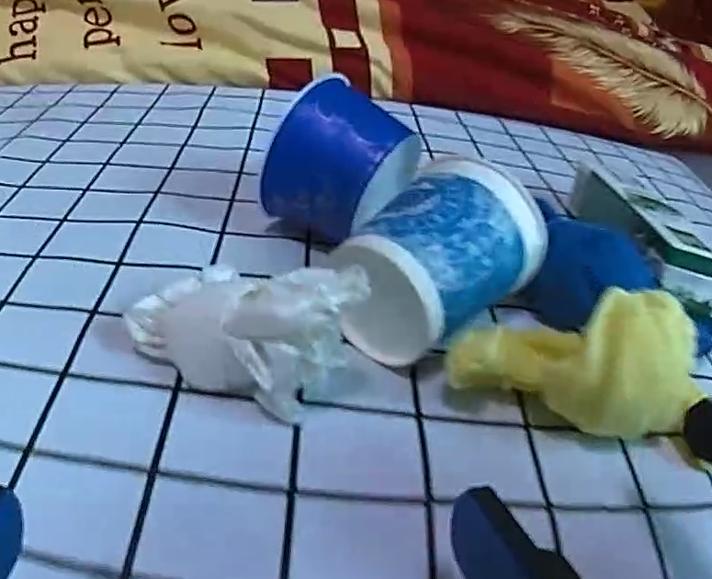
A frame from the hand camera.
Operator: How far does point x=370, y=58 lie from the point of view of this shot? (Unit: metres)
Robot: 0.523 m
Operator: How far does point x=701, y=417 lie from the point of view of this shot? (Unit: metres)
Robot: 0.142 m
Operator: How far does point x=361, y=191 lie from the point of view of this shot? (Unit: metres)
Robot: 0.252 m
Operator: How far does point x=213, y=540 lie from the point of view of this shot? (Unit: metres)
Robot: 0.150 m
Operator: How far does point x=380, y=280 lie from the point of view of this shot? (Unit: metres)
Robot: 0.204 m
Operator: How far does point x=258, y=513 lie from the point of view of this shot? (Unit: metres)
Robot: 0.161 m
